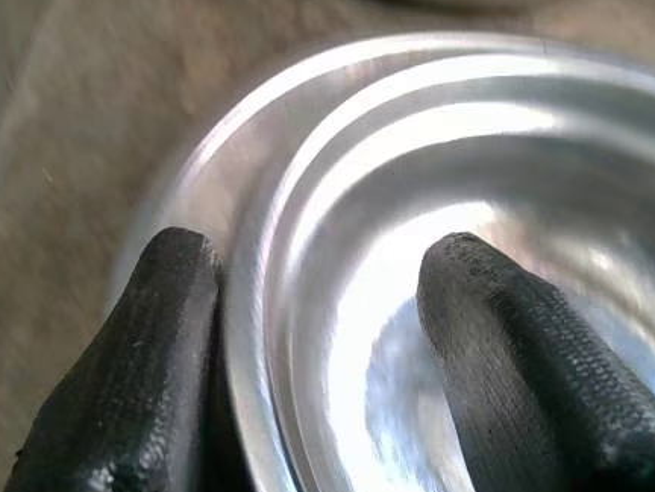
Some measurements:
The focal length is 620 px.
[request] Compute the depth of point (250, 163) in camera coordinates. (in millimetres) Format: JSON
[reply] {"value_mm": 134}
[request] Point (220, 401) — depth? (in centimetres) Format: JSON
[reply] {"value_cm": 8.9}
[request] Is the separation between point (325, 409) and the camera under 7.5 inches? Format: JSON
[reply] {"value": true}
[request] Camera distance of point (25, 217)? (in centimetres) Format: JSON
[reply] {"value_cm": 14.2}
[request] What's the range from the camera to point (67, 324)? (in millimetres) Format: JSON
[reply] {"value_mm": 129}
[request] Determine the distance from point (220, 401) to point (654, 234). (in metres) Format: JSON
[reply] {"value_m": 0.128}
